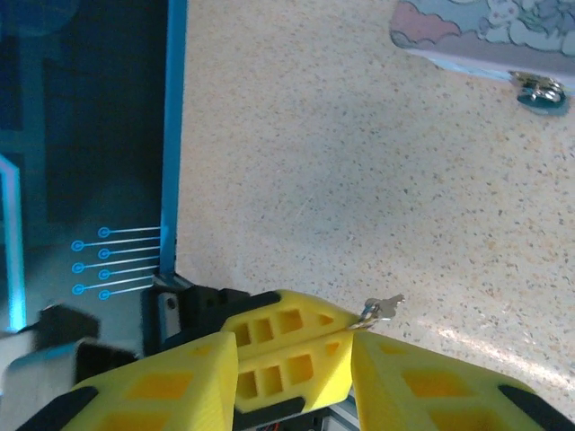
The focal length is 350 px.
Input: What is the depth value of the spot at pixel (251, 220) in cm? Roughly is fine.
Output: 44 cm
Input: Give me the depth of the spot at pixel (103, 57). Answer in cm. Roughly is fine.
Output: 53 cm
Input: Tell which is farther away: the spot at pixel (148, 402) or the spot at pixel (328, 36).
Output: The spot at pixel (328, 36)
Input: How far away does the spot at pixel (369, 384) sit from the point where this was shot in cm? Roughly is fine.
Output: 7 cm
